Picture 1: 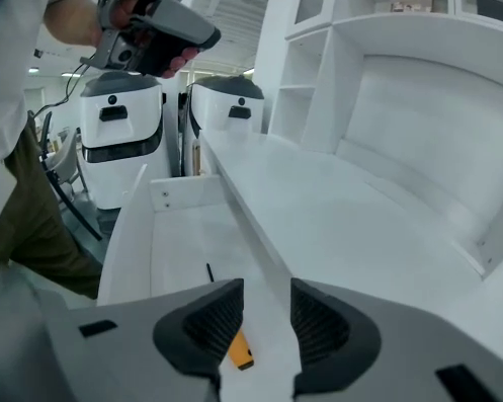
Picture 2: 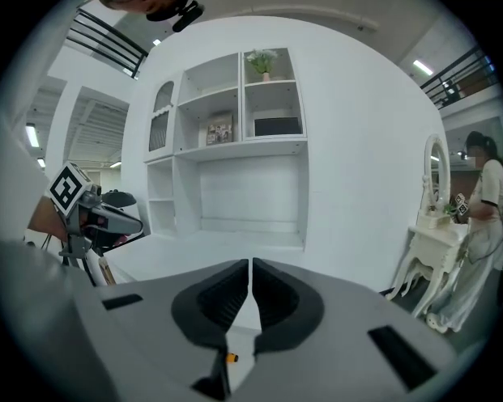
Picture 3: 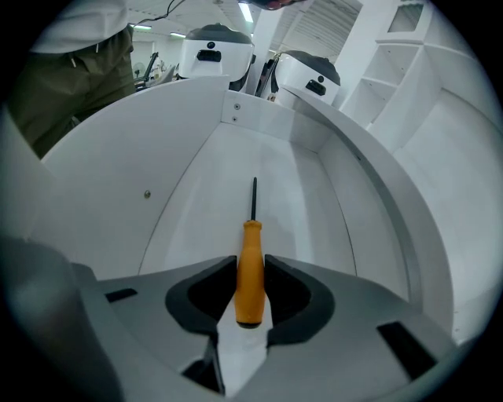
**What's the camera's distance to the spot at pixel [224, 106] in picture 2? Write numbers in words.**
six hundred thirty-two millimetres

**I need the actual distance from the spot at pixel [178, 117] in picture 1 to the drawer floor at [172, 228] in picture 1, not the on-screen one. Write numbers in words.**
one thousand four hundred seventy-one millimetres

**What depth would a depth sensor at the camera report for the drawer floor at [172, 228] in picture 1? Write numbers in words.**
three hundred seventeen millimetres

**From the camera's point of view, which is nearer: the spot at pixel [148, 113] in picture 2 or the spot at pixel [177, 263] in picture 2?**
the spot at pixel [177, 263] in picture 2

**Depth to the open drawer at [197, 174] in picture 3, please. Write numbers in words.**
one hundred fifty-nine millimetres

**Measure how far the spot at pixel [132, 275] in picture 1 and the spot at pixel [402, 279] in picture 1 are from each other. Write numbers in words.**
three hundred thirty-one millimetres

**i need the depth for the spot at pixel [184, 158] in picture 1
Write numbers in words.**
one thousand two hundred twenty-eight millimetres

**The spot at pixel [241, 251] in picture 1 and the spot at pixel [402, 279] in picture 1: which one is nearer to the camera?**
the spot at pixel [402, 279] in picture 1

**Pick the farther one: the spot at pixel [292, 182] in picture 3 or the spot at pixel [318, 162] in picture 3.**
the spot at pixel [318, 162] in picture 3

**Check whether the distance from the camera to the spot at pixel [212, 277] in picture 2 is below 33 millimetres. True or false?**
false

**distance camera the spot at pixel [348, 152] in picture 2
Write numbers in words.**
five hundred fifty-eight millimetres

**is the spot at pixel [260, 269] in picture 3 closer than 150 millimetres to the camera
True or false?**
true

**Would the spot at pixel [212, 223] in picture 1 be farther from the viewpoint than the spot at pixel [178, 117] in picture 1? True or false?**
false

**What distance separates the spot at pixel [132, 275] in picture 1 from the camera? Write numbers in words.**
one hundred fifty-five millimetres

